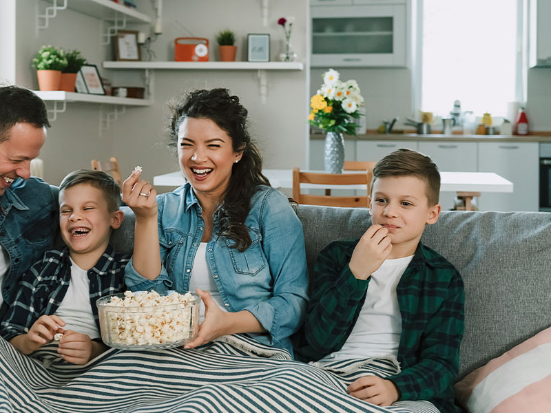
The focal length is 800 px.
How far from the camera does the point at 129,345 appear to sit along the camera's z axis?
1447 millimetres

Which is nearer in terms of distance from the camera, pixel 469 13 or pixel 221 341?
pixel 221 341

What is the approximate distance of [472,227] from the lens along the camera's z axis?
192cm

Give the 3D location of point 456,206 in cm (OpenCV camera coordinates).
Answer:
(101, 0, 444)

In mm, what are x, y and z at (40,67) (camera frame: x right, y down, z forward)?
(-1133, -674, 3864)

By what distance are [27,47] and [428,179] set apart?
9.22 feet

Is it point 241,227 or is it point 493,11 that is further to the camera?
point 493,11

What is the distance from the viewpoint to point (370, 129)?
707cm

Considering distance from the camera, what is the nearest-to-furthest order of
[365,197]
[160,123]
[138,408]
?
[138,408]
[365,197]
[160,123]

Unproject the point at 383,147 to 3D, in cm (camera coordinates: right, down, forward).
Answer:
(88, -48, 656)

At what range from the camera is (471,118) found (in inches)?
272

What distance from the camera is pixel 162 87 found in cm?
511

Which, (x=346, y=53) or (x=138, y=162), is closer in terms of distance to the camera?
(x=138, y=162)

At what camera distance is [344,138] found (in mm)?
6638

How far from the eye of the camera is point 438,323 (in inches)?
66.6

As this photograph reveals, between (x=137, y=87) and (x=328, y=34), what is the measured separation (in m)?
2.27

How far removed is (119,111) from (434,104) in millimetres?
3120

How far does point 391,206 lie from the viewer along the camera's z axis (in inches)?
68.4

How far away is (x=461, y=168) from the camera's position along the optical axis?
6.46 metres

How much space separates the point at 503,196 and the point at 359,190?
1763 millimetres

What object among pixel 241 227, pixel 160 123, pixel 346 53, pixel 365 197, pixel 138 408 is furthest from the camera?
pixel 346 53

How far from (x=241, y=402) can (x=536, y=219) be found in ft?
2.96

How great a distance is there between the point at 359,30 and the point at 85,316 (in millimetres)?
5323
